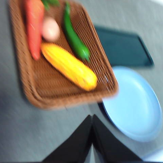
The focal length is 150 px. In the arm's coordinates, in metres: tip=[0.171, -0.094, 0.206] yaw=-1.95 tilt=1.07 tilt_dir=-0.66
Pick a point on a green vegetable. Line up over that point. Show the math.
Green vegetable: pixel (76, 40)
Going straight down, the gripper lands at: (41, 160)
Gap right in the picture ≈ 0.024 m
Gap up in the picture ≈ 0.266 m
Picture right, in the arm's axes = (cos(yaw), sin(yaw)) = (cos(-1.95), sin(-1.95)) = (-0.370, -0.929)
Picture up, in the arm's axes = (-sin(yaw), cos(yaw)) = (0.929, -0.370)
Move = gap right × picture right + gap up × picture up = 0.024 × (-0.370, -0.929) + 0.266 × (0.929, -0.370) = (0.238, -0.121) m
Goal = tip + move = (0.171, -0.094) + (0.238, -0.121) = (0.409, -0.215) m
Length of the move = √(0.238² + (-0.121)²) = 0.267 m
Already lined up (within 0.02 m)? 0.267 ≥ 0.02, so no
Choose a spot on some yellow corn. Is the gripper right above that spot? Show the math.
Yellow corn: pixel (68, 66)
Going straight down, the gripper lands at: (41, 160)
Gap right in the picture ≈ 0.010 m
Gap up in the picture ≈ 0.165 m
Picture right, in the arm's axes = (cos(yaw), sin(yaw)) = (cos(-1.95), sin(-1.95)) = (-0.370, -0.929)
Picture up, in the arm's axes = (-sin(yaw), cos(yaw)) = (0.929, -0.370)
Move = gap right × picture right + gap up × picture up = 0.010 × (-0.370, -0.929) + 0.165 × (0.929, -0.370) = (0.150, -0.070) m
Goal = tip + move = (0.171, -0.094) + (0.150, -0.070) = (0.321, -0.164) m
Length of the move = √(0.150² + (-0.070)²) = 0.166 m
Lined up (within 0.02 m)? 0.166 ≥ 0.02, so no
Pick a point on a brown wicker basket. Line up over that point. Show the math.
Brown wicker basket: pixel (27, 83)
Going straight down, the gripper lands at: (41, 160)
Gap right in the picture ≈ -0.057 m
Gap up in the picture ≈ 0.097 m
Picture right, in the arm's axes = (cos(yaw), sin(yaw)) = (cos(-1.95), sin(-1.95)) = (-0.370, -0.929)
Picture up, in the arm's axes = (-sin(yaw), cos(yaw)) = (0.929, -0.370)
Move = gap right × picture right + gap up × picture up = -0.057 × (-0.370, -0.929) + 0.097 × (0.929, -0.370) = (0.111, 0.017) m
Goal = tip + move = (0.171, -0.094) + (0.111, 0.017) = (0.282, -0.077) m
Length of the move = √(0.111² + 0.017²) = 0.112 m
Already lined up (within 0.02 m)? 0.112 ≥ 0.02, so no
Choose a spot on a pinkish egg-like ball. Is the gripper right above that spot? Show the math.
Pinkish egg-like ball: pixel (50, 28)
Going straight down, the gripper lands at: (41, 160)
Gap right in the picture ≈ -0.041 m, ignoring height (the point only appears right of the landing spot because of the viewpoint)
Gap up in the picture ≈ 0.258 m
Picture right, in the arm's axes = (cos(yaw), sin(yaw)) = (cos(-1.95), sin(-1.95)) = (-0.370, -0.929)
Picture up, in the arm's axes = (-sin(yaw), cos(yaw)) = (0.929, -0.370)
Move = gap right × picture right + gap up × picture up = -0.041 × (-0.370, -0.929) + 0.258 × (0.929, -0.370) = (0.255, -0.057) m
Goal = tip + move = (0.171, -0.094) + (0.255, -0.057) = (0.426, -0.151) m
Length of the move = √(0.255² + (-0.057)²) = 0.261 m
Lined up (within 0.02 m)? 0.261 ≥ 0.02, so no
